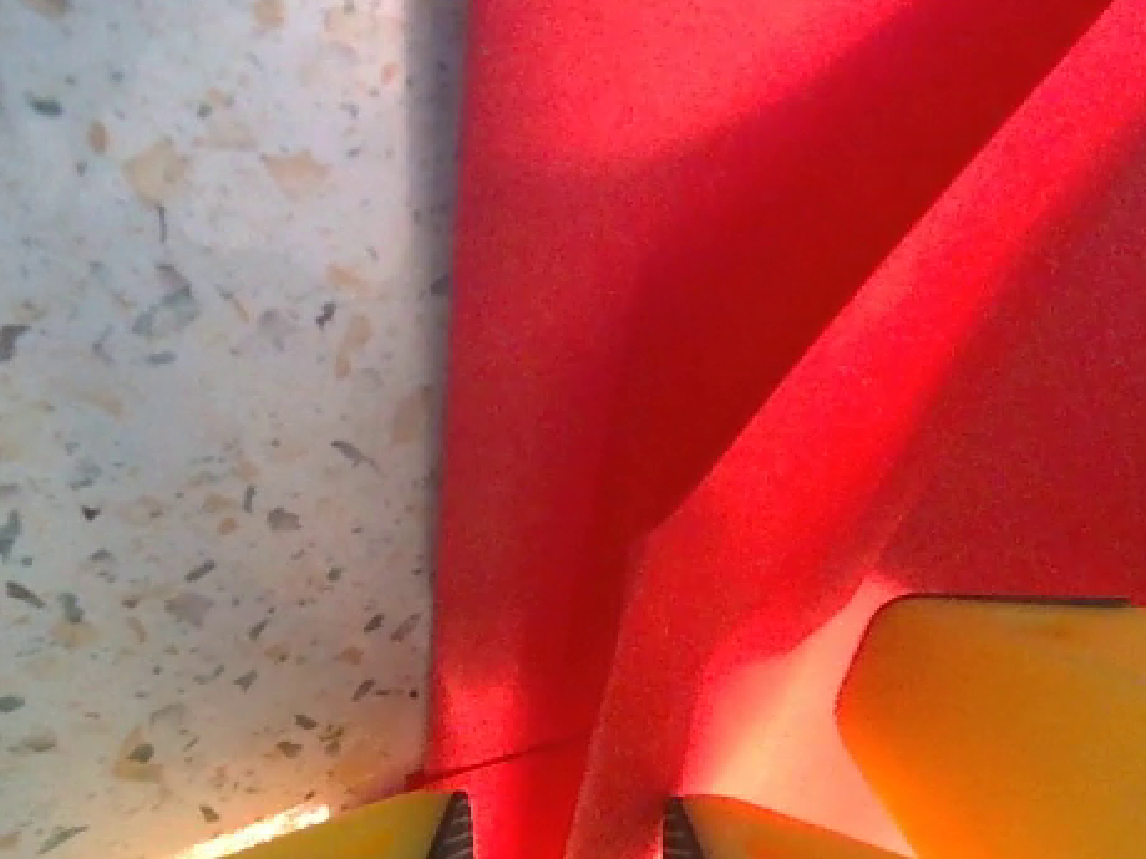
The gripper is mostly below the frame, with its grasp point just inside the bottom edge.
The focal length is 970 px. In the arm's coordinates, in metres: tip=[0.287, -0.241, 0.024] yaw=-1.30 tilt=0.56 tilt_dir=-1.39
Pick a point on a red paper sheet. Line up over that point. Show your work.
Red paper sheet: at (893, 212)
Spot straight below the gripper: (531, 795)
Error right in the image ≈ 0.041 m
Error up in the image ≈ 0.053 m
Image right, in the arm's axes = (cos(yaw), sin(yaw)) = (cos(-1.30), sin(-1.30)) = (0.267, -0.964)
Image up, in the arm's axes = (-sin(yaw), cos(yaw)) = (0.964, 0.267)
Move = error right × image right + error up × image up = 0.041 × (0.267, -0.964) + 0.053 × (0.964, 0.267) = (0.062, -0.025) m
Goal = tip + move = (0.287, -0.241) + (0.062, -0.025) = (0.349, -0.266) m
Distance to move = √(0.062² + (-0.025)²) = 0.067 m
Lined up before moving (within 0.02 m)? 0.067 ≥ 0.02, so no
